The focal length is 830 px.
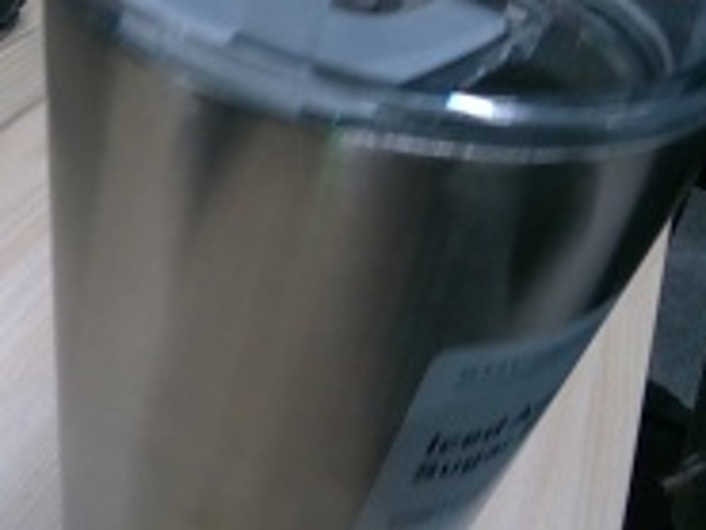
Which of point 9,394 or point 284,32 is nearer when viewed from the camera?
point 284,32

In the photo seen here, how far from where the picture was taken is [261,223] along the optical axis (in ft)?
0.289

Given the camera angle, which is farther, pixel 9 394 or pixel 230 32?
pixel 9 394

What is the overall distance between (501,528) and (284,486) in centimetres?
14.1

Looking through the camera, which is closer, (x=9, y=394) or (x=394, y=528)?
(x=394, y=528)

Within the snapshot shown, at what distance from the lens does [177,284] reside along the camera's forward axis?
97mm

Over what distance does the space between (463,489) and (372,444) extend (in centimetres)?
2.6

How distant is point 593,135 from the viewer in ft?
0.279

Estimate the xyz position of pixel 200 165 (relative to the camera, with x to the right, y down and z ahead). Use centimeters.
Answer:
(-1.6, -1.0, 8.6)

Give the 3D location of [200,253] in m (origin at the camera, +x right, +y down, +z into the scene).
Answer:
(-0.017, -0.001, 0.093)

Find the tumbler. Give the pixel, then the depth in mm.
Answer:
(288, 337), 97 mm

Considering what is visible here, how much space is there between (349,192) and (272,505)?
0.055 metres

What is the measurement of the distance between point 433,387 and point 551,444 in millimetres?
175

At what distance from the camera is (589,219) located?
92 millimetres

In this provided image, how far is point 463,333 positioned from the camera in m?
0.098

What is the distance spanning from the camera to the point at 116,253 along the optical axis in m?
0.099

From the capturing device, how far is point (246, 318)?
9.7 cm

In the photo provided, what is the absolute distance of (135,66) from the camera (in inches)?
3.25
